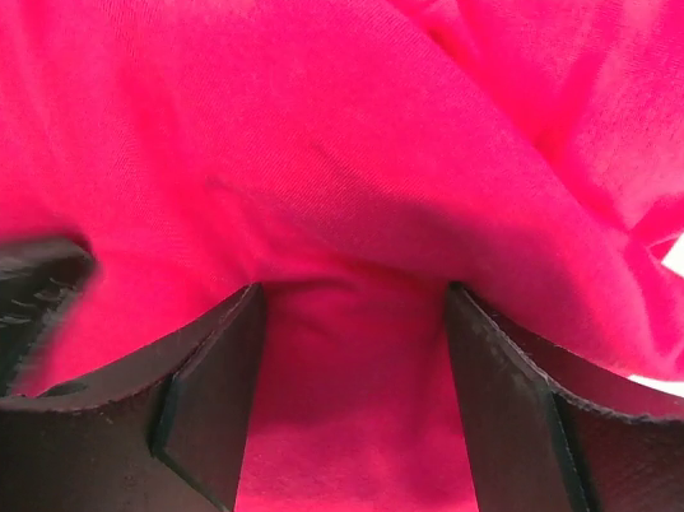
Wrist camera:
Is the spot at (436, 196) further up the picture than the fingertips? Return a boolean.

true

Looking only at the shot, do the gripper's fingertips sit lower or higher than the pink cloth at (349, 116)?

lower

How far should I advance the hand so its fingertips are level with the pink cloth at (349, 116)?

1.3 cm

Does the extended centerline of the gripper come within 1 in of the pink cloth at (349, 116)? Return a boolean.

false

